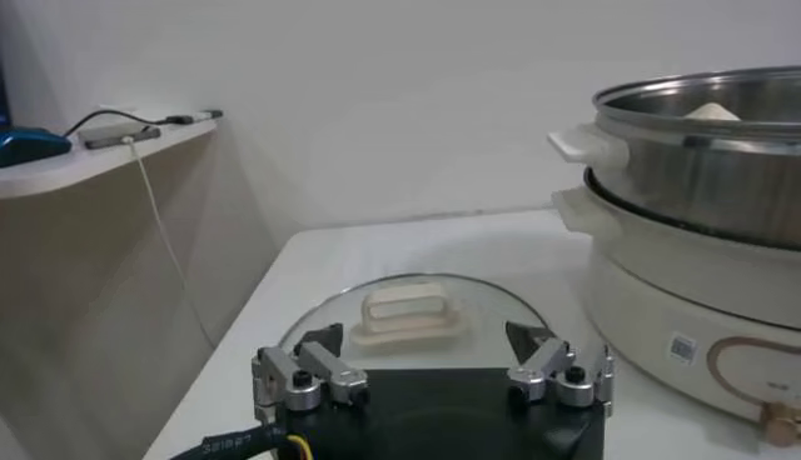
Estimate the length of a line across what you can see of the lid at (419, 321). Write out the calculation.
True size ≈ 27.1 cm
Endpoints: (299, 321), (543, 321)
Size in the image = 543 − 299 = 244 px
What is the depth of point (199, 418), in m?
0.361
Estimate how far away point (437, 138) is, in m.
0.673
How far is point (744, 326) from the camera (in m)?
0.266
